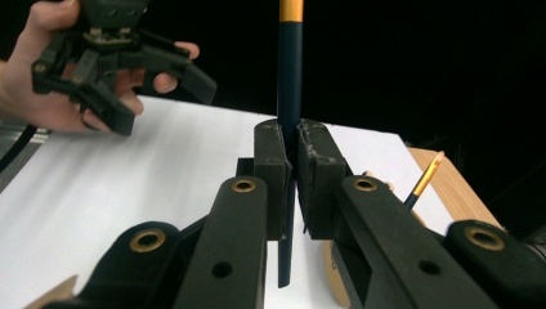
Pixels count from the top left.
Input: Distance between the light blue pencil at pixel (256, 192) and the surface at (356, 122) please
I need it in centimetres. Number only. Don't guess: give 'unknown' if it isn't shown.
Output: unknown
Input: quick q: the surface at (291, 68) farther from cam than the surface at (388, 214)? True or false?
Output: True
